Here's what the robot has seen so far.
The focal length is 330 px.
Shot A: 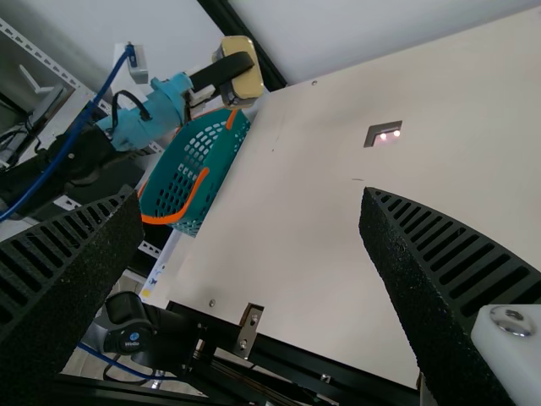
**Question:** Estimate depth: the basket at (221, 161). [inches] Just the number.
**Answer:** 32.7

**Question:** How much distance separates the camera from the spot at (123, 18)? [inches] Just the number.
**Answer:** 37.7

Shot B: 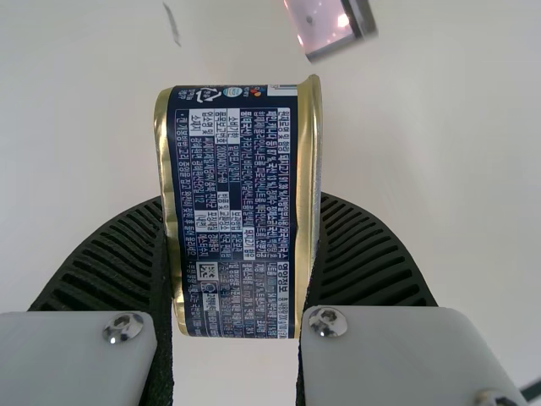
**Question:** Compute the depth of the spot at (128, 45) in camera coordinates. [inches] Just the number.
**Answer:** 7.9

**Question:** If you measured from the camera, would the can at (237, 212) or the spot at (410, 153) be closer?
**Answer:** can at (237, 212)

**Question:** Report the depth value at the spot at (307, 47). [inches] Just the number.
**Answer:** 8.6

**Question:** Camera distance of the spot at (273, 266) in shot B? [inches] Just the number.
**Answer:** 4.0

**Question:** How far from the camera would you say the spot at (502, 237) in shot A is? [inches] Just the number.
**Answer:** 15.1

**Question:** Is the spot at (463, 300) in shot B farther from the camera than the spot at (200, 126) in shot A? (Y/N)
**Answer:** N

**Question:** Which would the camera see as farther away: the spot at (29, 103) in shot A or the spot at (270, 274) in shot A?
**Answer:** spot at (29, 103) in shot A

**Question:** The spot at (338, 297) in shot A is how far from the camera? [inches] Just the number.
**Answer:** 18.5

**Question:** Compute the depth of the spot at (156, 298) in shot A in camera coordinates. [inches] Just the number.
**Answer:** 39.7

